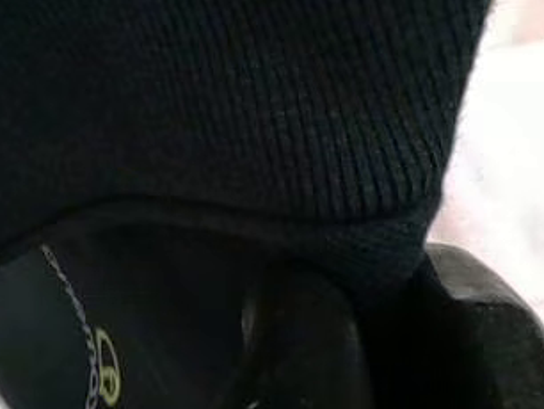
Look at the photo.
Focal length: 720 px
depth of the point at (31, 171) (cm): 11.1
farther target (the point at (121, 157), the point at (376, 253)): point at (121, 157)
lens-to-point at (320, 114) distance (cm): 7.3
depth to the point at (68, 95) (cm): 9.8
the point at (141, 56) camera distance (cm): 8.4
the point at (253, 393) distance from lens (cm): 6.2
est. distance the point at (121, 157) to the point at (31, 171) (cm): 2.2
